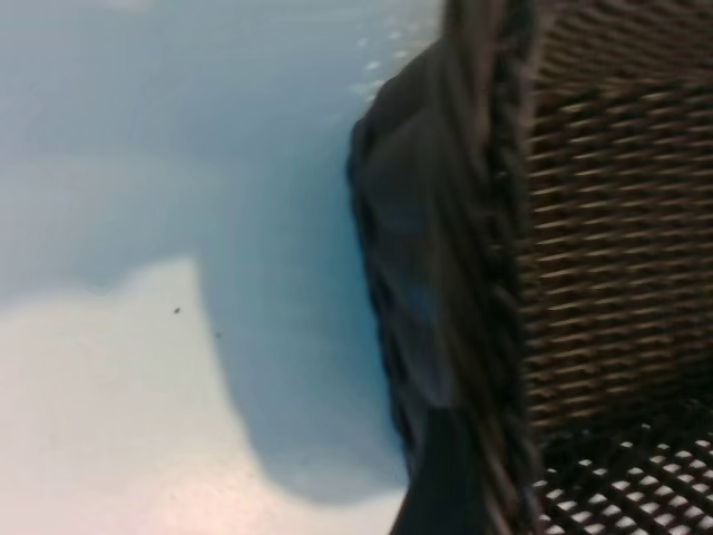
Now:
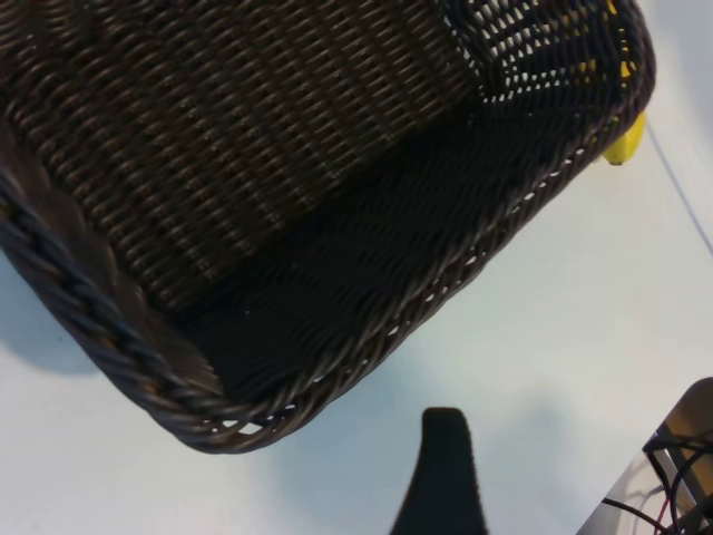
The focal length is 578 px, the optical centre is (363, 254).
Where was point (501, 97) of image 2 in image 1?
out of view
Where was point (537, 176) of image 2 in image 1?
out of view
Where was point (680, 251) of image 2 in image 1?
out of view
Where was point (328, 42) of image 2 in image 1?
out of view
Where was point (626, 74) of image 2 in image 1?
out of view
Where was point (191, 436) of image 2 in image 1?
out of view
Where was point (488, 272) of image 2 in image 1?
out of view
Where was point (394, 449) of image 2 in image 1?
out of view
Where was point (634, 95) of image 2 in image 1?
out of view
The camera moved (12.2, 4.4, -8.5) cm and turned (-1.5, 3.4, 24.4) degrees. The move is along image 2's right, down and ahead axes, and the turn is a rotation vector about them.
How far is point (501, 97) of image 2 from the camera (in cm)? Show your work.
Match in image 1: out of view, so can't triangulate
Depth ~ 33.8 cm
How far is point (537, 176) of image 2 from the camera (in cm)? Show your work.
Match in image 1: out of view, so can't triangulate
Depth ~ 26.1 cm
